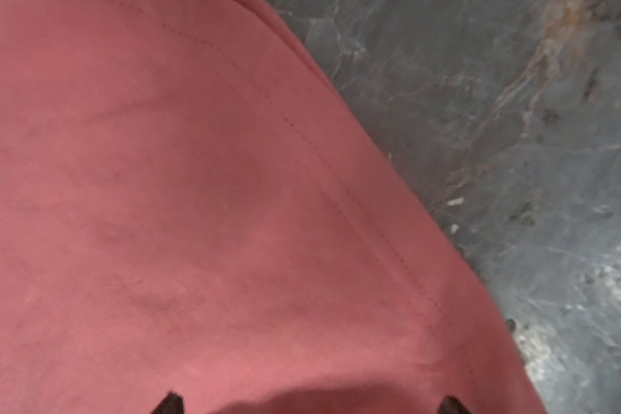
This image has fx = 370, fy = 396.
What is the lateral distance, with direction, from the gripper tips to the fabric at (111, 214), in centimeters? 7.1 cm to the left, approximately.
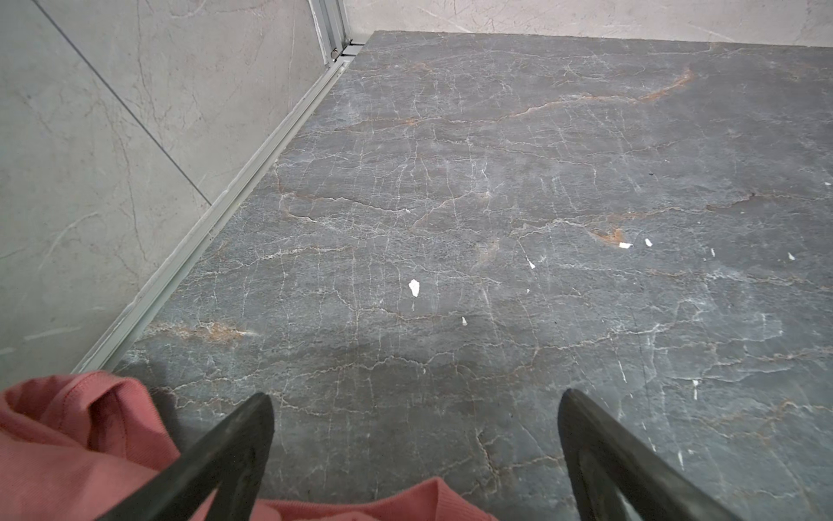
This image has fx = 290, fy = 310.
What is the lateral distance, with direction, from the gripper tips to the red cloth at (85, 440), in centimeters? 15.1 cm to the left, approximately.
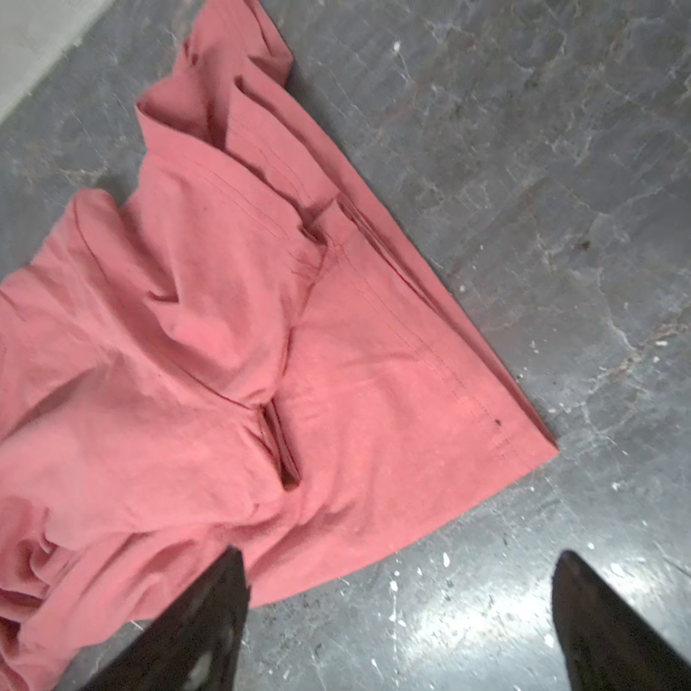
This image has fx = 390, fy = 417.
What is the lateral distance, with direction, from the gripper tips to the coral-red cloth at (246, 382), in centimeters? 9.3 cm to the left, approximately.
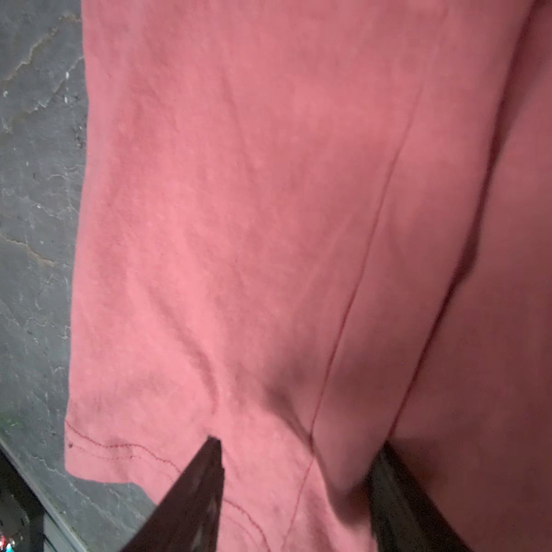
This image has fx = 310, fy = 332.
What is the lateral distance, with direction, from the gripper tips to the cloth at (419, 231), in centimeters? 3.1 cm to the right, approximately.
